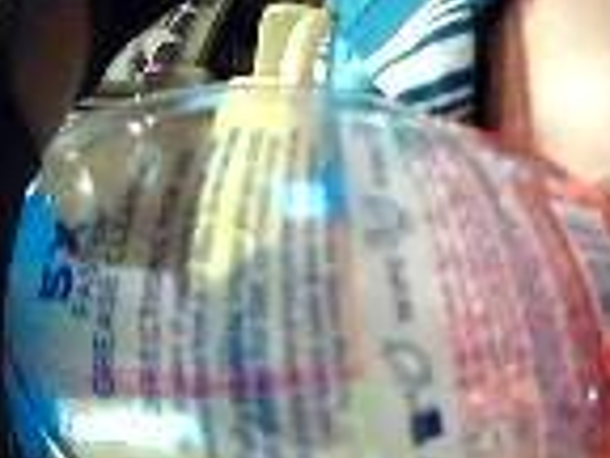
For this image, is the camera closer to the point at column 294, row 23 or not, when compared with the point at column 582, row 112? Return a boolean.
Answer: False
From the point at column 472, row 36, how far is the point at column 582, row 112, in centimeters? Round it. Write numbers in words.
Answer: Six centimetres.
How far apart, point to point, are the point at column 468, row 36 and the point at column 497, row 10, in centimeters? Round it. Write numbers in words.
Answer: Four centimetres.
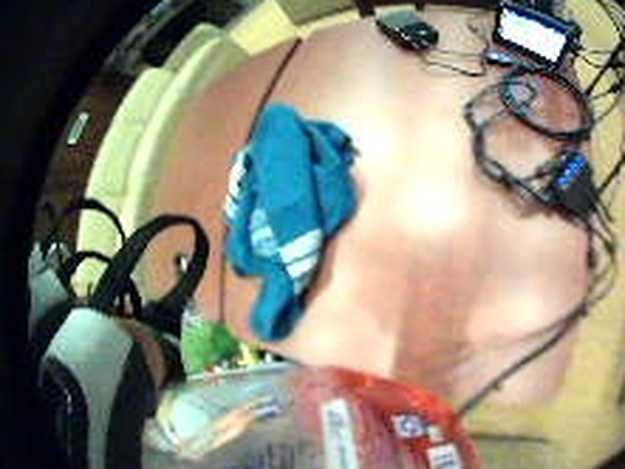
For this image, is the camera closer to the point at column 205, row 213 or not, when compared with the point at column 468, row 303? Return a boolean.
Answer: False
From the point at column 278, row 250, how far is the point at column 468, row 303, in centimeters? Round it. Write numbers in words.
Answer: Twenty-five centimetres.
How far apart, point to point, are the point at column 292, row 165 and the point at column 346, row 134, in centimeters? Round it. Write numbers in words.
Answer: Nine centimetres.
